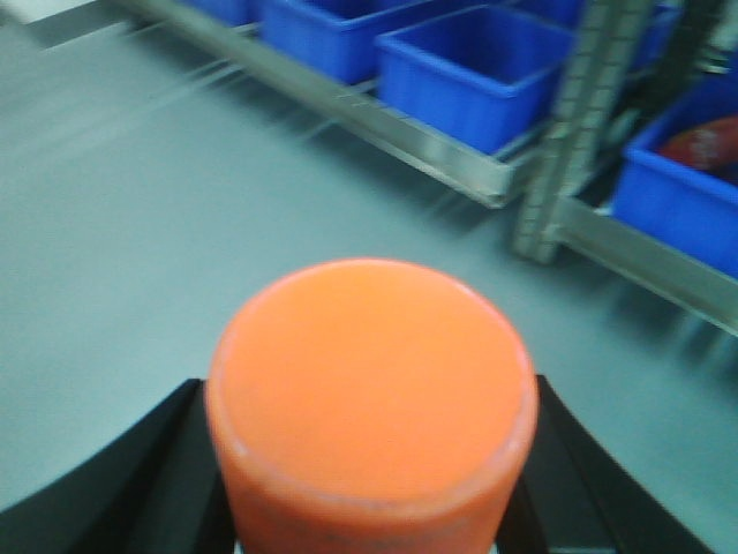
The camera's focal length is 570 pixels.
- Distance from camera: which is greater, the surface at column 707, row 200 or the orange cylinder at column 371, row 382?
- It would be the surface at column 707, row 200.
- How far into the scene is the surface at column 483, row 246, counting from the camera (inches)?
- Maybe 59.9 in.
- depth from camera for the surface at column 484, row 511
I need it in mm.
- Depth: 78 mm.
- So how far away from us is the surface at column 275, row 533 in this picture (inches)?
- I'd say 3.2 in.
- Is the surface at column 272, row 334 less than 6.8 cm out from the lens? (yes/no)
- no
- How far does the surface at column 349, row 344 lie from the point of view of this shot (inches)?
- It's roughly 3.7 in from the lens.
